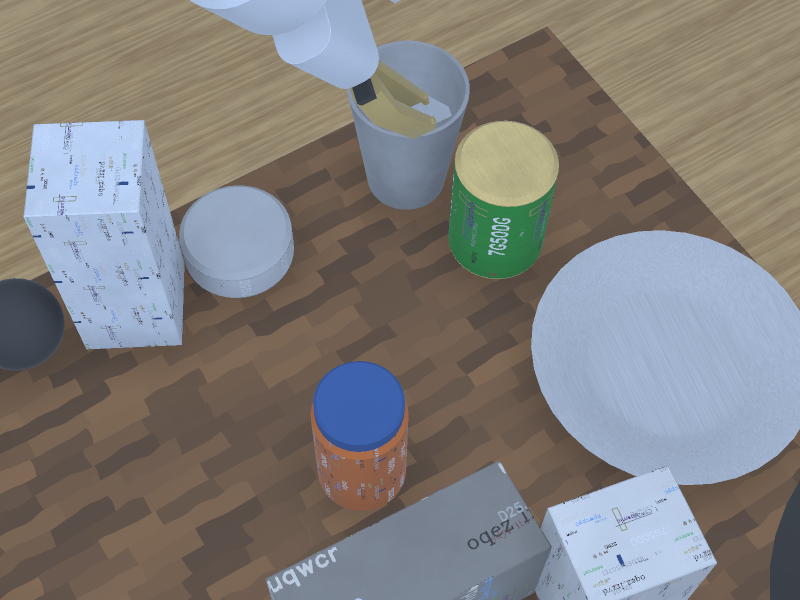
Work out how far the jar at (360, 435) is from the camera's viewpoint. Measure in cm. Roughly is fine. Answer in a sentence.
Answer:
In camera coordinates, the jar at (360, 435) has a depth of 75 cm.
Now find how far the point at (156, 299) is from the plate at (670, 356). Measure in cm. Roughly is fine. Answer in a sentence.
Answer:
The 3D distance between the plate at (670, 356) and the point at (156, 299) comes to 38 cm.
Guess how far the ball at (28, 324) is from the lens. Measure in cm. Roughly is fine. Answer in a sentence.
Answer:
The depth of the ball at (28, 324) is 85 cm.
Which of these two is further from the camera: the can at (237, 241), the point at (487, 486)? Answer in a sentence.
Answer:
Ranking the can at (237, 241) and the point at (487, 486) by depth, the farther comes out as the can at (237, 241).
does the camera sit more than 190 cm from the plate at (670, 356)
Reply YES or NO.
Answer:
NO
